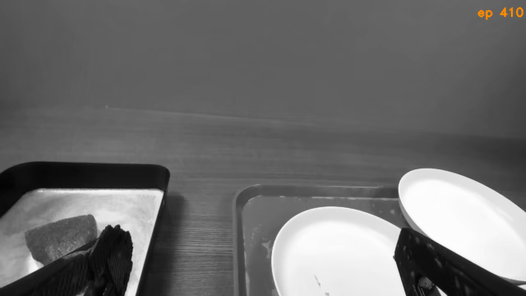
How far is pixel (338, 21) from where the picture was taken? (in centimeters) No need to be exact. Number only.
52
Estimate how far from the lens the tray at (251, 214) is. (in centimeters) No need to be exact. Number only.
34
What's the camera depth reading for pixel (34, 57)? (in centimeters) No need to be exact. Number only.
51
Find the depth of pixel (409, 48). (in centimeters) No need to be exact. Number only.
56
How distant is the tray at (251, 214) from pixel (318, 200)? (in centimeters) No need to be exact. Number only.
10
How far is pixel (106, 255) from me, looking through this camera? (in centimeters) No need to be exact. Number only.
8
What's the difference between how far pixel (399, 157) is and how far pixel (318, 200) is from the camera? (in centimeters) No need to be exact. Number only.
15
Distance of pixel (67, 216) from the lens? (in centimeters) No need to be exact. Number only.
30
